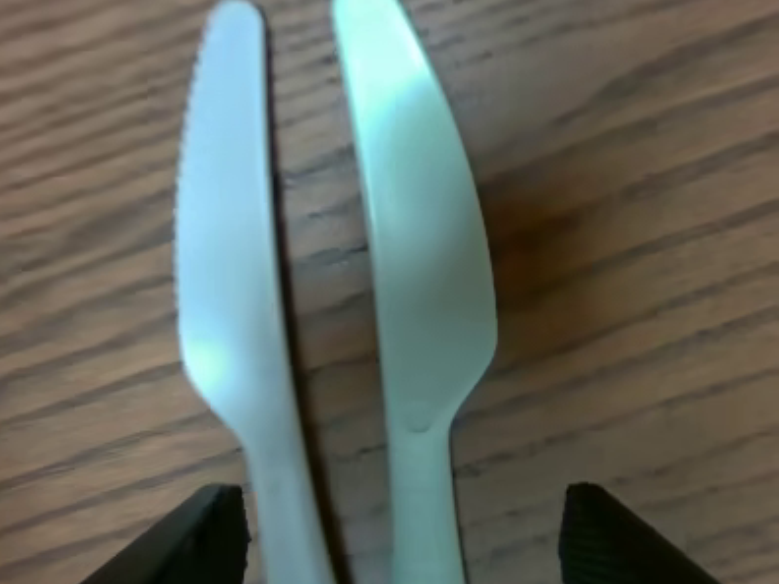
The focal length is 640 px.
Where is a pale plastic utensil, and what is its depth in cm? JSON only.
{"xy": [427, 236], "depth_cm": 11.9}
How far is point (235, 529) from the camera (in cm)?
9.5
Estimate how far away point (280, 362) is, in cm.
12.5
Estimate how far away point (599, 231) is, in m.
0.119
